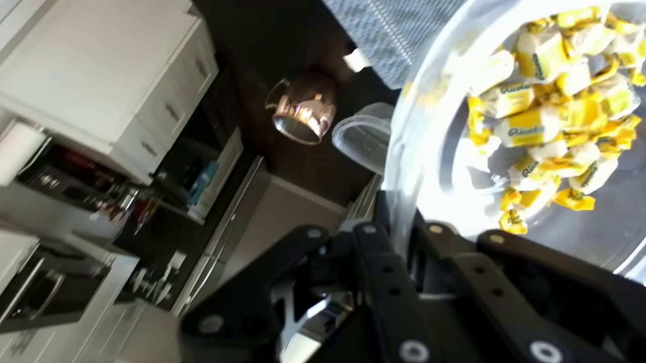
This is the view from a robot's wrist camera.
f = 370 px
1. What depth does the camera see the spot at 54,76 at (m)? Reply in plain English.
1.51 m, roughly.
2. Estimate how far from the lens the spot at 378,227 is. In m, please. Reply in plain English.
Roughly 0.13 m.
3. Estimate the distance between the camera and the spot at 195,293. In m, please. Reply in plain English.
Estimated at 3.62 m.
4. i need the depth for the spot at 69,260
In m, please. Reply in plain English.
Around 2.36 m.
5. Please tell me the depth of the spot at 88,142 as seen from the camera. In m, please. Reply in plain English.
Maybe 1.55 m.
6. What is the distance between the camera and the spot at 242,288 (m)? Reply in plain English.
Close to 0.10 m.
